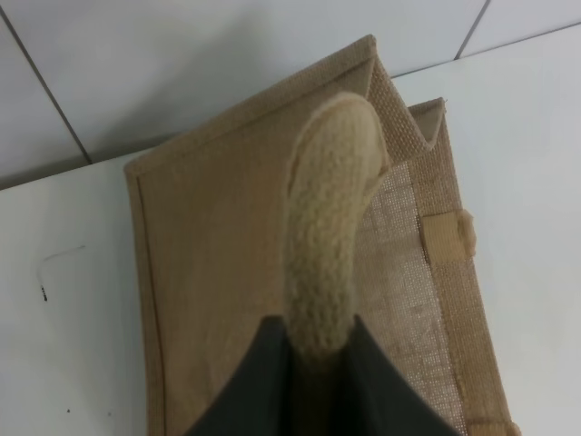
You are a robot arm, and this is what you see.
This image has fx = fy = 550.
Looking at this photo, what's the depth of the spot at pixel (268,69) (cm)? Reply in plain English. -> The spot at pixel (268,69) lies at roughly 50.7 cm from the camera.
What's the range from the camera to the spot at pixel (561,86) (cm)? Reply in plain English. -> From the viewpoint of this photo, the spot at pixel (561,86) is 62.0 cm away.
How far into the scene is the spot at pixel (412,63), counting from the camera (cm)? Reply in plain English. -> The range from the camera to the spot at pixel (412,63) is 59.6 cm.
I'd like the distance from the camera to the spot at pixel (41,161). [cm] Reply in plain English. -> The estimated depth of the spot at pixel (41,161) from the camera is 51.5 cm.
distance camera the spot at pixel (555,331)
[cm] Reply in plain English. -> The spot at pixel (555,331) has a depth from the camera of 53.5 cm.
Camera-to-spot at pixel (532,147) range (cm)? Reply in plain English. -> Measured from the camera, the spot at pixel (532,147) is 59.3 cm away.
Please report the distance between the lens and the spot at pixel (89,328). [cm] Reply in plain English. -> The camera's distance to the spot at pixel (89,328) comes out to 49.1 cm.
